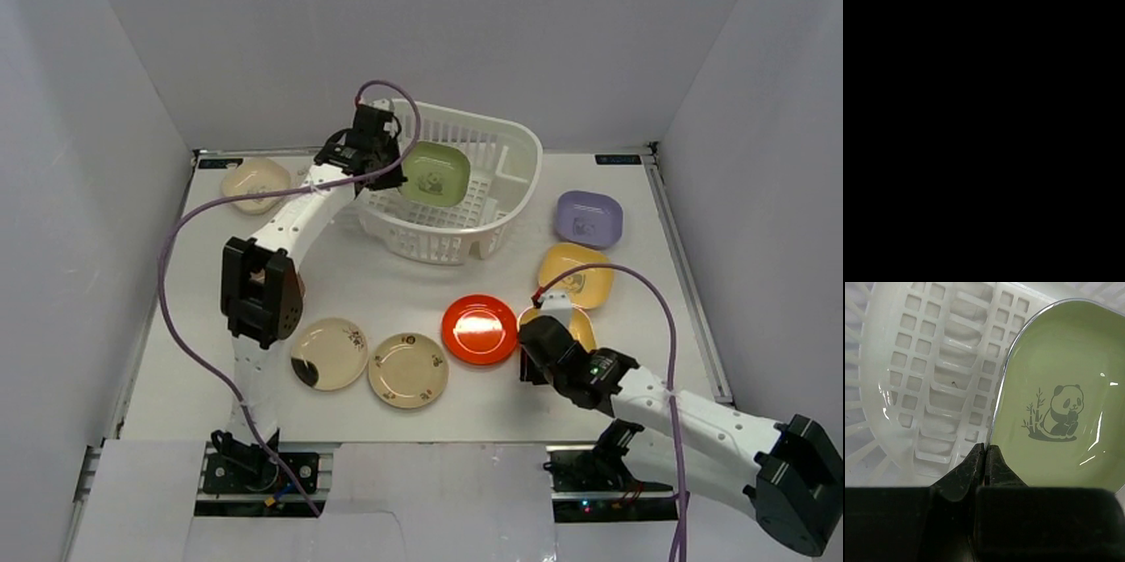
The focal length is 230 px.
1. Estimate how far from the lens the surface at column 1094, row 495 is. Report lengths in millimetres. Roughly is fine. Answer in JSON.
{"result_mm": 33}
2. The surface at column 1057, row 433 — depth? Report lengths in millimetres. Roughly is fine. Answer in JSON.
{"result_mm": 202}
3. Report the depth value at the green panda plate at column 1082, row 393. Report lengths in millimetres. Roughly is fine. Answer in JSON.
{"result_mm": 196}
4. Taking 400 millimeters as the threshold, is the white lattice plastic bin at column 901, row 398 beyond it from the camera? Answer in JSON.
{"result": false}
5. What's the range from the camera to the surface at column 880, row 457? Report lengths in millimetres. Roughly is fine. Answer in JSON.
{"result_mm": 268}
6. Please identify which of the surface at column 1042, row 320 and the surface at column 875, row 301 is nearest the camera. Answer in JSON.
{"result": "surface at column 1042, row 320"}
